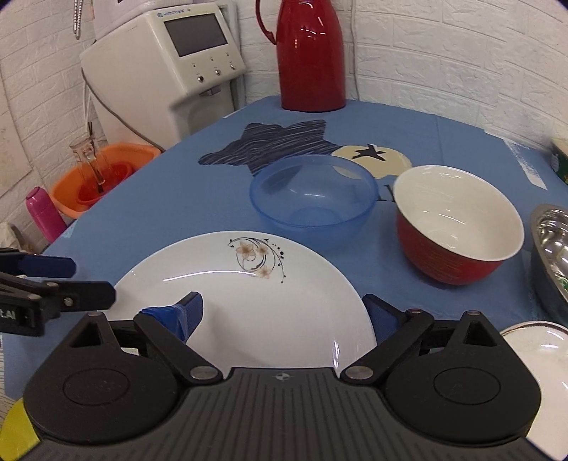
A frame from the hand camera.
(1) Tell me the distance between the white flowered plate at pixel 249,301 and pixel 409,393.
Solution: approx. 4.8 in
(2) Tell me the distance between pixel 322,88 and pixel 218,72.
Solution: approx. 9.4 in
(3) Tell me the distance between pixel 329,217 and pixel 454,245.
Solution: approx. 4.6 in
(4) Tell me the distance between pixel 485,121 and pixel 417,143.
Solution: approx. 9.9 in
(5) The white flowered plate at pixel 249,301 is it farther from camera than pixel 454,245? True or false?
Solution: false
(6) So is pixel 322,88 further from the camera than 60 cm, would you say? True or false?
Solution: false
